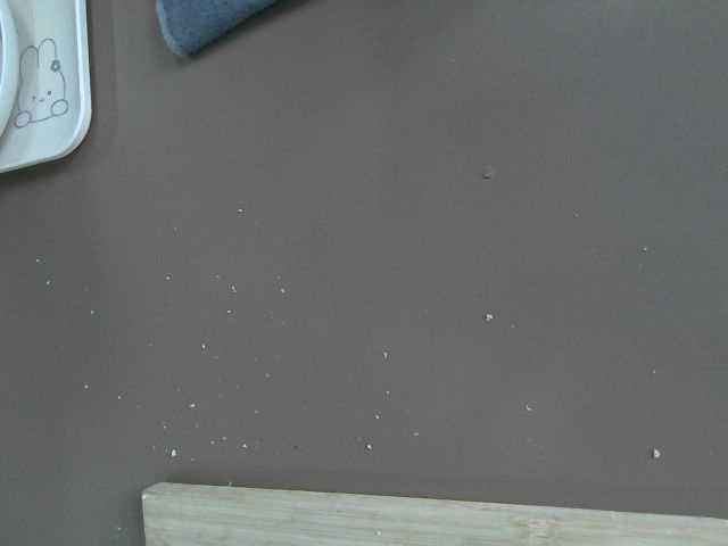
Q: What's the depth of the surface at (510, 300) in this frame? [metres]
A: 0.278
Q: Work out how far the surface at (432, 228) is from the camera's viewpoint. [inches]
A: 11.6
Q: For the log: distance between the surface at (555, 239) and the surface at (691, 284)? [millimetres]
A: 64
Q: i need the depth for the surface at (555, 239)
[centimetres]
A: 27.1
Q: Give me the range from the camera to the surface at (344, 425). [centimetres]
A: 31.1
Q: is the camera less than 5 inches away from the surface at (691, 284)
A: nope
